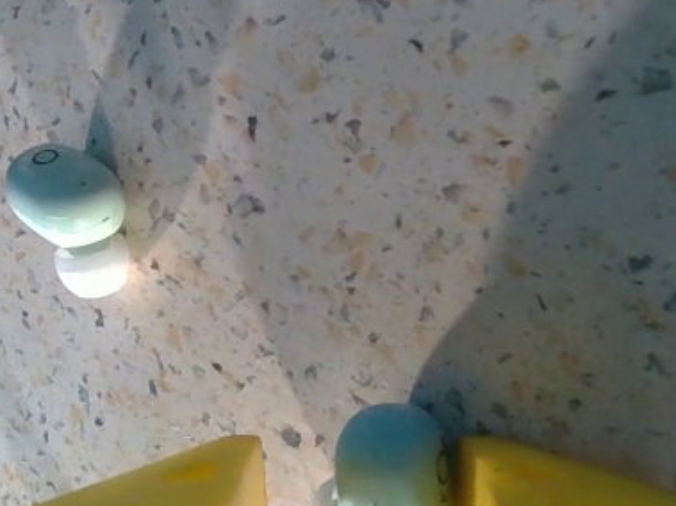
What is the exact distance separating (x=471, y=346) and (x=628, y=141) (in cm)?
3.2

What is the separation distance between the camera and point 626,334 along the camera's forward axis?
0.08m

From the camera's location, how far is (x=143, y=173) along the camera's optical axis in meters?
0.12

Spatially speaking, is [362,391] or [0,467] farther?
[0,467]

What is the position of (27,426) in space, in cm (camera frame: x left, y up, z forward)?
(6.7, -3.7, 15.3)

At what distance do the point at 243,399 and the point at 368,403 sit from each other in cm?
2.4

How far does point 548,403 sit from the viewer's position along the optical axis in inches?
3.40

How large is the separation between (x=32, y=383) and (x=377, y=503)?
0.301 ft

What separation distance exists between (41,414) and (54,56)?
7.4cm

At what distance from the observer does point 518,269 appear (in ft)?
0.28

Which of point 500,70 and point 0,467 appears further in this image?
point 0,467

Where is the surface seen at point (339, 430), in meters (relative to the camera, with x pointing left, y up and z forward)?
(0.000, -0.026, 0.105)

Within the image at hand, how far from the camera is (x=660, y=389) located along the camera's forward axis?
0.08 meters

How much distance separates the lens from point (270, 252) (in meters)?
0.11

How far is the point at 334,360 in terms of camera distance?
0.10 meters

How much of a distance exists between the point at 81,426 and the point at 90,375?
0.040 feet

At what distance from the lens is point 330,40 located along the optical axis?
93mm

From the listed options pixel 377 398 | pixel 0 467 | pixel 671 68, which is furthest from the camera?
pixel 0 467

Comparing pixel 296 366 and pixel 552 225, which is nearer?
pixel 552 225

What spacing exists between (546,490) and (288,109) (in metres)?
0.06

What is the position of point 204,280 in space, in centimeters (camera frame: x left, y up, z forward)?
(2.2, -0.4, 11.5)

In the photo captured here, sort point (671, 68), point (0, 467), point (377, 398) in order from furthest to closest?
point (0, 467), point (377, 398), point (671, 68)

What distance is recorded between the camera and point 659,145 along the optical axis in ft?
0.24
